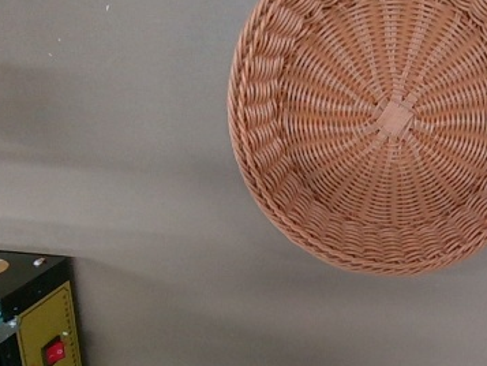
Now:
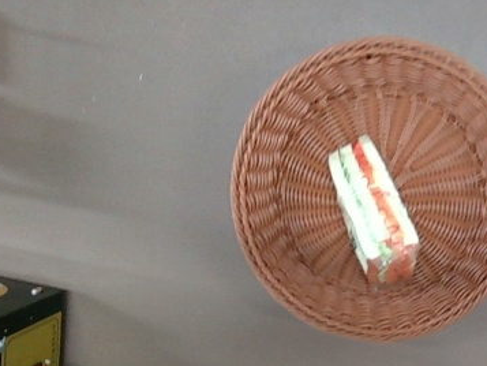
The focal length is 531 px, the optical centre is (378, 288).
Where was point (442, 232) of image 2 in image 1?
[464, 150]
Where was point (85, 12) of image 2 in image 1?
out of view
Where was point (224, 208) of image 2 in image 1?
[224, 149]
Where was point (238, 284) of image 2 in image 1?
[250, 230]
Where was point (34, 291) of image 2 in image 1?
[37, 263]
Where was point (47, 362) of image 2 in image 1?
[64, 334]
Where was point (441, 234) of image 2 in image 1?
[463, 151]
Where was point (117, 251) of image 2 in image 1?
[117, 210]
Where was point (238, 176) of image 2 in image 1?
[235, 112]
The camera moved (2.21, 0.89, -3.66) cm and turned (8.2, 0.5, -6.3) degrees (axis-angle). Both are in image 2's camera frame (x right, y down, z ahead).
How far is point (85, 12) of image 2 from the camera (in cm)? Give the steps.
Same point in image 1: out of view, so can't triangulate
Depth: about 53.4 cm
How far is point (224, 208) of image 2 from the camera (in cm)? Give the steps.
Same point in image 1: (224, 149)
Lens distortion: small
With the camera's turn undone = (224, 149) rotated by (-8.2, -0.5, 6.3) degrees = (235, 212)
Disparity in x = 235 - 224 = 11 px
Pixels from centre = 235 - 378 = -143 px
Depth = (focal length * move right - pixels from centre * move ahead) / disparity = (531 * 2.21 - (-143) * (-3.66)) / 11 = (1173.51 - 523.38) / 11 = 650.13 / 11 = 59.1 cm
